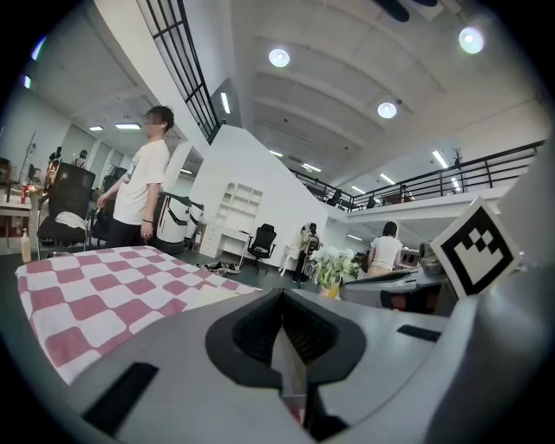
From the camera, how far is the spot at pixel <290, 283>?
294.0 cm.
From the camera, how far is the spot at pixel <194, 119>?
229.6 cm.
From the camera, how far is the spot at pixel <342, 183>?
679.7 cm.
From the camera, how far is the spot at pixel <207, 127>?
351.0 cm.
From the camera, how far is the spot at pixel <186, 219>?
242.5 cm.
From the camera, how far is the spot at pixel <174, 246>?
214.1 cm.
